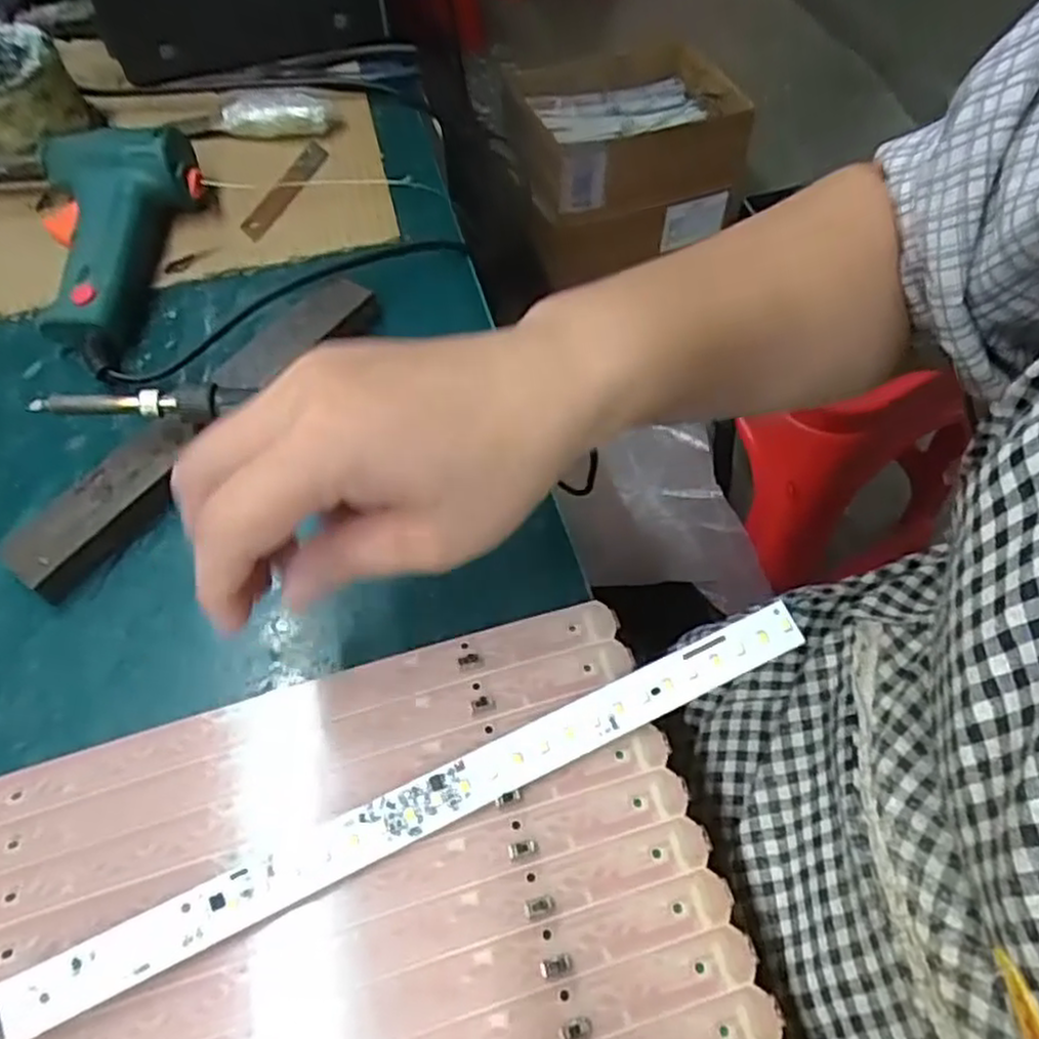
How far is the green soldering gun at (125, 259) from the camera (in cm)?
41.7
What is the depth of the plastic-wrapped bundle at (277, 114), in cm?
48.7
